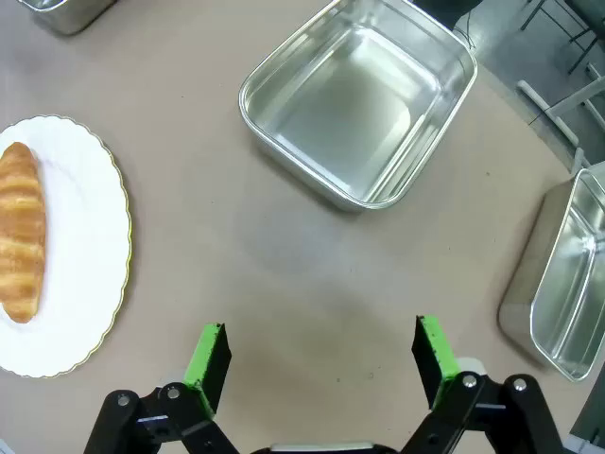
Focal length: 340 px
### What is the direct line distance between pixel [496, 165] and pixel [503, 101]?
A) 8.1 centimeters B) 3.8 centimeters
A) 8.1 centimeters

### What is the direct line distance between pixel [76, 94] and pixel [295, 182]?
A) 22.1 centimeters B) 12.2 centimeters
A) 22.1 centimeters

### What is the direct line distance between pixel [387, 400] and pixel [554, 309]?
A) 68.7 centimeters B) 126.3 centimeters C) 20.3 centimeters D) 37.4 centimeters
C) 20.3 centimeters

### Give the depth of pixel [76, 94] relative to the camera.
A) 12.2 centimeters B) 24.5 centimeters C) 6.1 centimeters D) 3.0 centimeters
B) 24.5 centimeters

